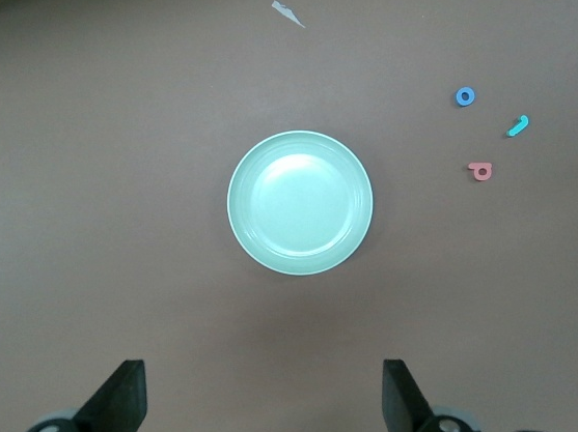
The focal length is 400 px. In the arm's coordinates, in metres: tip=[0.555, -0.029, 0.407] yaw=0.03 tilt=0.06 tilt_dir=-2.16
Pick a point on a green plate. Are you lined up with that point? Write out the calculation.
Green plate: at (300, 203)
Where the gripper would land: (292, 222)
Gap right in the image: about 0.012 m
Gap up in the image: about 0.027 m
Image right, in the arm's axes = (cos(yaw), sin(yaw)) = (cos(0.03), sin(0.03)) = (1.000, 0.030)
Image up, in the arm's axes = (-sin(yaw), cos(yaw)) = (-0.030, 1.000)
Move = gap right * image right + gap up * image up = 0.012 * (1.000, 0.030) + 0.027 * (-0.030, 1.000) = (0.011, 0.027) m
New position = tip + move = (0.555, -0.029) + (0.011, 0.027) = (0.566, -0.002) m
Length of the move = sqrt(0.011^2 + 0.027^2) = 0.029 m
Lined up (within 0.02 m)? 0.029 >= 0.02, so no
